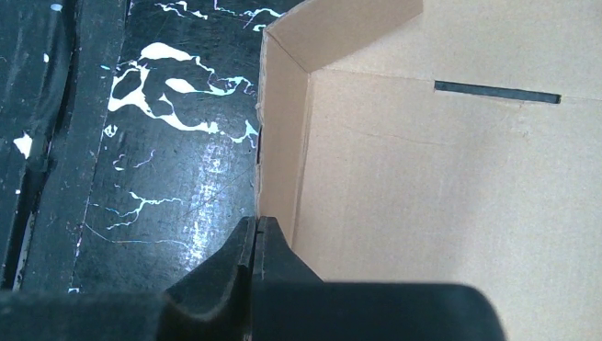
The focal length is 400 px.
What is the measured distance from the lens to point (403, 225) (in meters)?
0.195

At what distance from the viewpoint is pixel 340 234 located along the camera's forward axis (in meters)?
0.195

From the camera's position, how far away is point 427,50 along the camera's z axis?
196mm

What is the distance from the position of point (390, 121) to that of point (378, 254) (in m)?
0.064

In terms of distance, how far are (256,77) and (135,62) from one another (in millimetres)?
63

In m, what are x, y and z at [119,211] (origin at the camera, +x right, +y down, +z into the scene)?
(-0.093, 0.021, 0.198)

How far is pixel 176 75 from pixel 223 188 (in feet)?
0.203

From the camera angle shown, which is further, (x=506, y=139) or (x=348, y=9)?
(x=506, y=139)

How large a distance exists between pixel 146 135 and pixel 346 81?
0.103 metres

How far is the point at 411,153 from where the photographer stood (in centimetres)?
19.6

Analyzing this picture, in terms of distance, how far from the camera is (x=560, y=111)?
0.641 ft

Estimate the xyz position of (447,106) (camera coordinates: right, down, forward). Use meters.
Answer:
(0.070, -0.031, 0.196)

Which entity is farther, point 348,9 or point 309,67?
point 309,67

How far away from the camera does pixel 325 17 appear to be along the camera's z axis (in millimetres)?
161

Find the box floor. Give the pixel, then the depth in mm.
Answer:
(486, 210), 195 mm

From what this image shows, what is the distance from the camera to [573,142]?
0.195m

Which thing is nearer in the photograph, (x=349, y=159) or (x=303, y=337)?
(x=303, y=337)

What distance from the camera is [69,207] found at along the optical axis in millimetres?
201
